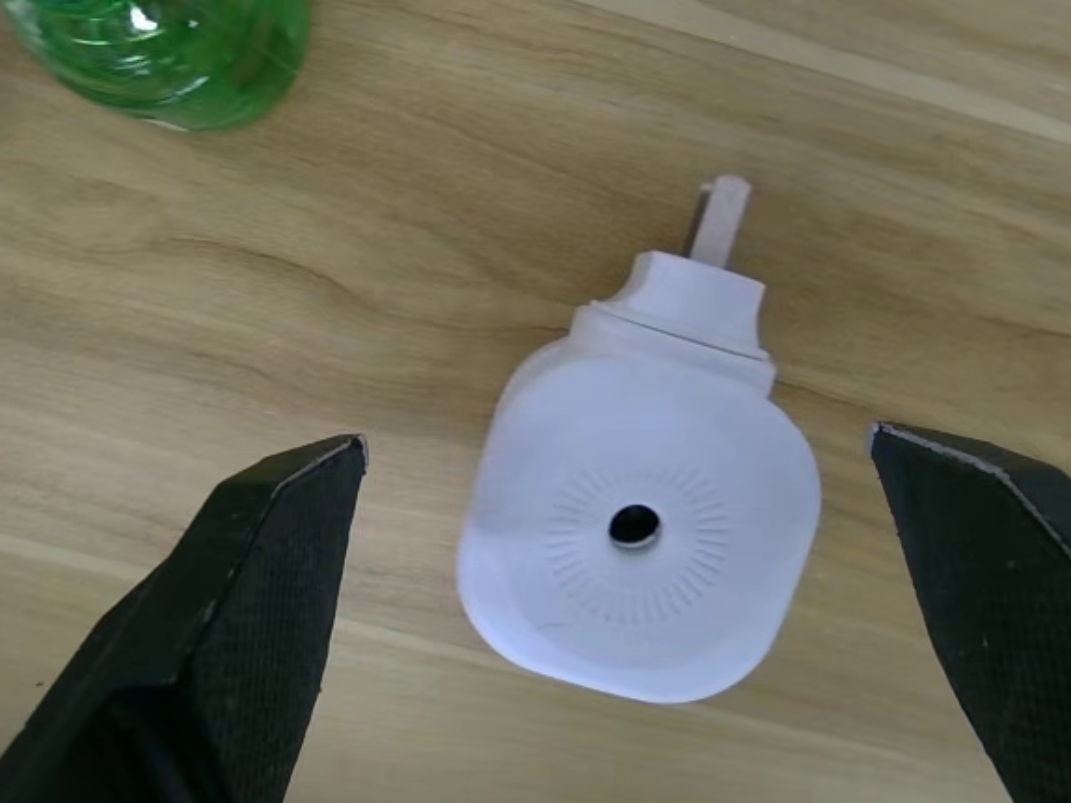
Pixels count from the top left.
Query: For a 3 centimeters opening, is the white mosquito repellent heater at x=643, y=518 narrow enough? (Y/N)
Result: N
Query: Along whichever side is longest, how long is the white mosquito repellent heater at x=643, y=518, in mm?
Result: 91 millimeters
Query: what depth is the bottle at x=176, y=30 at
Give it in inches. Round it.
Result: 4 inches
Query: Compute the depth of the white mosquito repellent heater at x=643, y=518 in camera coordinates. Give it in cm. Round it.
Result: 11 centimeters
